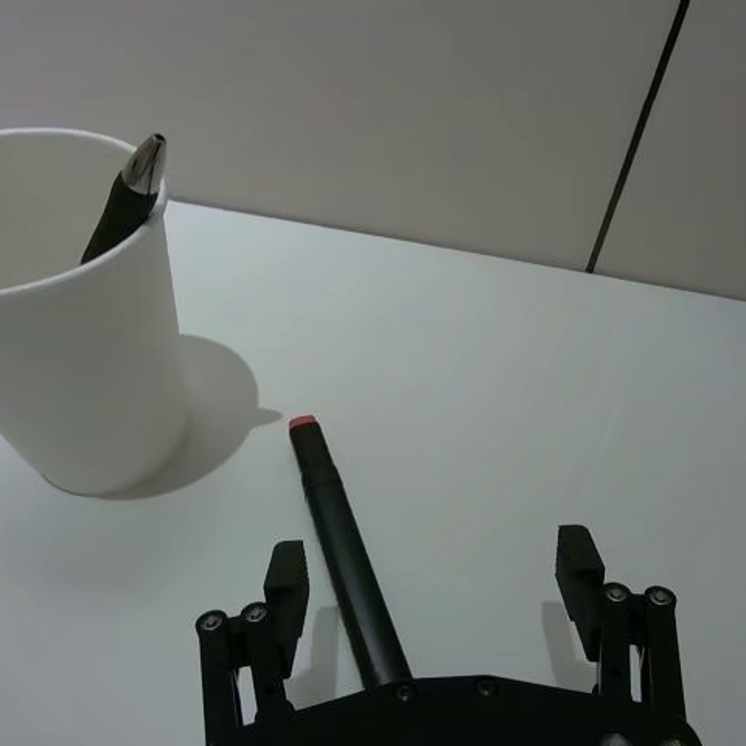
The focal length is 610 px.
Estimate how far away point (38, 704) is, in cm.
19.5
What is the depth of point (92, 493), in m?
0.241
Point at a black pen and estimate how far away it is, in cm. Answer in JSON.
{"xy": [132, 198], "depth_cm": 16.8}
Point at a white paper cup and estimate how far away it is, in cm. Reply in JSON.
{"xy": [59, 348], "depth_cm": 17.4}
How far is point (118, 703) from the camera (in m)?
0.197
